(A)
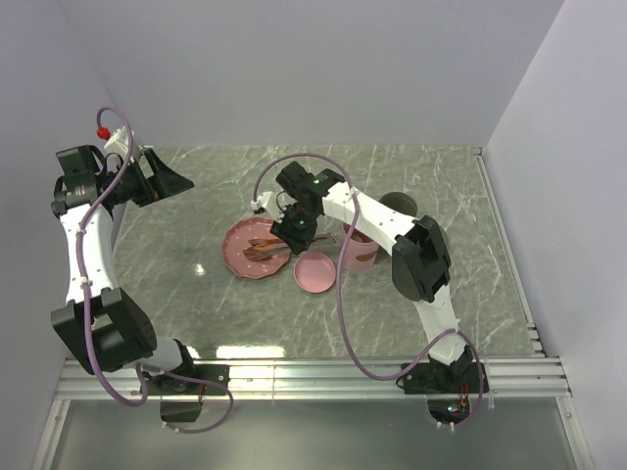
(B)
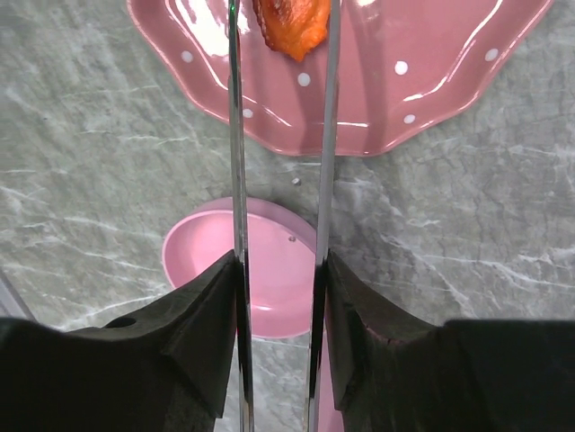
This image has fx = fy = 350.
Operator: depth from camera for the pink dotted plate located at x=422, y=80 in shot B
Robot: 18 cm.
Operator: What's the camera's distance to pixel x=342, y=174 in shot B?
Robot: 22 cm.
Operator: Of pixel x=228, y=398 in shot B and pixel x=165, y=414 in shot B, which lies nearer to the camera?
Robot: Pixel x=165, y=414 in shot B.
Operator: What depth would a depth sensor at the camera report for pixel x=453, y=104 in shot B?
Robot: 17 cm.
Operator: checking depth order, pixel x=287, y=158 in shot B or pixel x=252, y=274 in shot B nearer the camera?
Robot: Pixel x=287, y=158 in shot B.
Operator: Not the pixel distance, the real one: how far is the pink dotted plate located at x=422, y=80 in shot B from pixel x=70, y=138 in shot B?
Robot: 22 cm.
